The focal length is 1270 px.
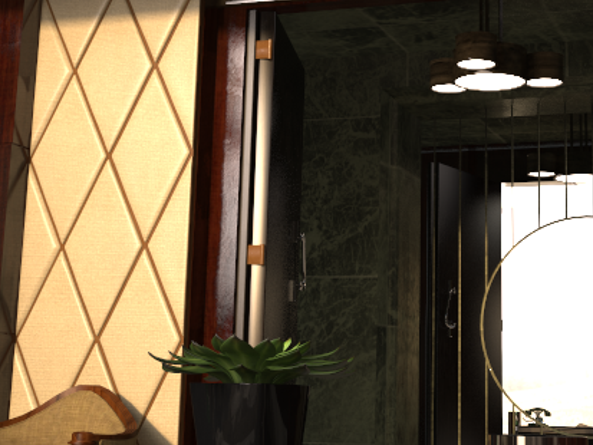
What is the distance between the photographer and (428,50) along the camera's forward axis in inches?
217

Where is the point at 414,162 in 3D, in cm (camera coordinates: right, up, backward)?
(54, 27, -580)

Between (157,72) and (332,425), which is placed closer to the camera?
(157,72)

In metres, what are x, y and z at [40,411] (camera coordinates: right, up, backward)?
(-0.77, -0.57, -3.97)

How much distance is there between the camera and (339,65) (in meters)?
5.65

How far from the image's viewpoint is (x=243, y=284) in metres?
4.09

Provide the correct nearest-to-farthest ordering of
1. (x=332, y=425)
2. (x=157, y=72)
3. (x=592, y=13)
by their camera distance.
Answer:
1. (x=157, y=72)
2. (x=592, y=13)
3. (x=332, y=425)

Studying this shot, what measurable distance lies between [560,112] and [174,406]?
2.47 meters

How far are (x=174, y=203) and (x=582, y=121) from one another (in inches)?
88.5

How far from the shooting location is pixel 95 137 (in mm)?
4186

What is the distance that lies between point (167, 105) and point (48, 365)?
35.6 inches

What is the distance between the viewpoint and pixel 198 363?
1.56 metres

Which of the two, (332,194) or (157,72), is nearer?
(157,72)

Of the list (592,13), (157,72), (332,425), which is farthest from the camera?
(332,425)

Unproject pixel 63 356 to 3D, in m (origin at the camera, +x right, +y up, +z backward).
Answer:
(-0.73, -0.42, -4.11)

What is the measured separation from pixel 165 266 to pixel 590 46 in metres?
2.22

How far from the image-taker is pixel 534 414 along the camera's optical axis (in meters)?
5.45

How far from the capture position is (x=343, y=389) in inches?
214

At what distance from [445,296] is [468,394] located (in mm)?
434

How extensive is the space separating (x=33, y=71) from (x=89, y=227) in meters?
0.59

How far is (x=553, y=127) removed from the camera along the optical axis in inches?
220

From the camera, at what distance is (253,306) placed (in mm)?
4083

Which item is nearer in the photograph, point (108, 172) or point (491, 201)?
point (108, 172)
